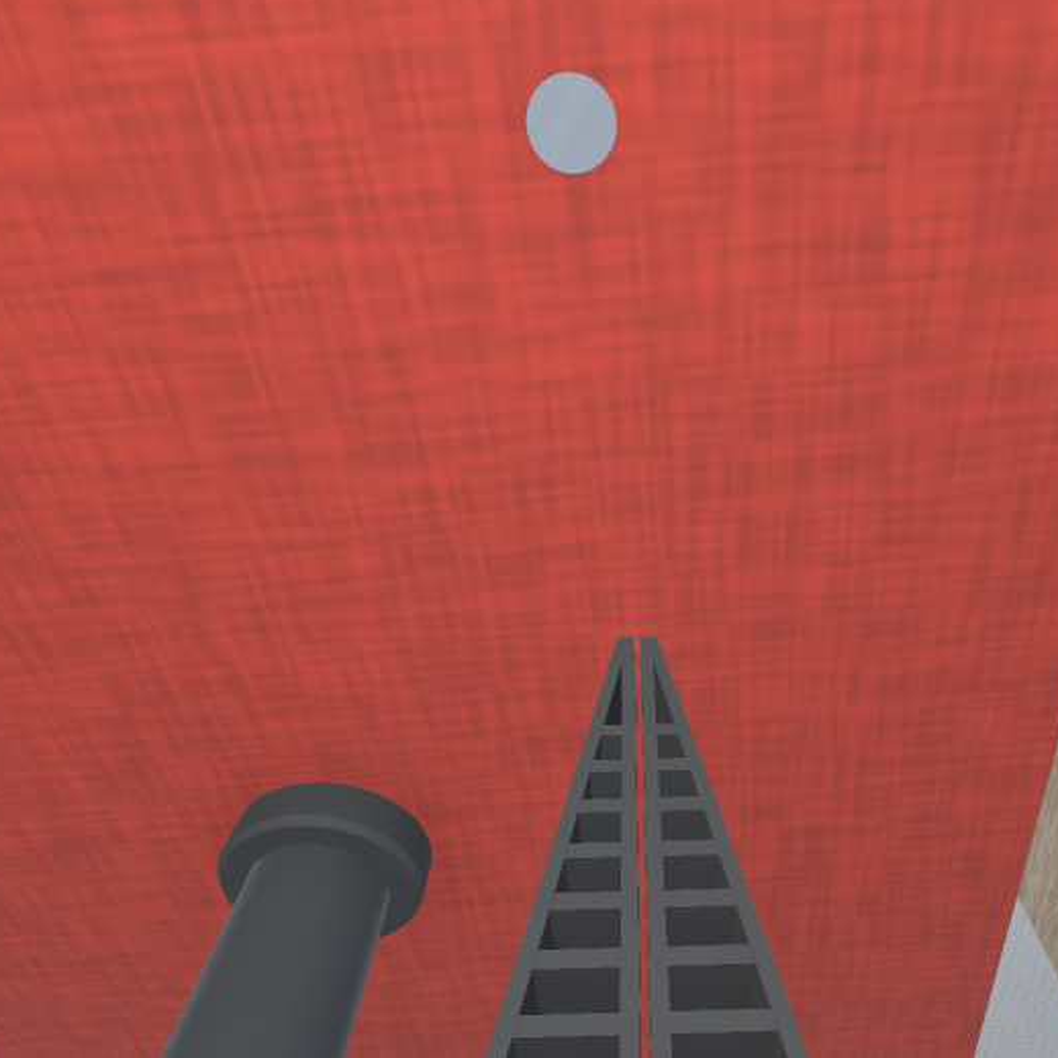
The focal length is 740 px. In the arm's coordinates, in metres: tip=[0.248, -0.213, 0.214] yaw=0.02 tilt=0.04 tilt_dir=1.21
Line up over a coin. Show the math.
Coin: at (570, 123)
Going straight down, the gripper lands at: (626, 403)
Offset right in the picture ≈ -0.013 m
Offset up in the picture ≈ 0.083 m
Picture right, in the arm's axes = (cos(yaw), sin(yaw)) = (cos(0.02), sin(0.02)) = (1.000, 0.020)
Picture up, in the arm's axes = (-sin(yaw), cos(yaw)) = (-0.020, 1.000)
Move = offset right × picture right + offset up × picture up = -0.013 × (1.000, 0.020) + 0.083 × (-0.020, 1.000) = (-0.015, 0.083) m
Goal = tip + move = (0.248, -0.213) + (-0.015, 0.083) = (0.233, -0.130) m
Distance to move = √((-0.015)² + 0.083²) = 0.084 m
Lined up to begin with (within 0.02 m)? 0.084 ≥ 0.02, so no
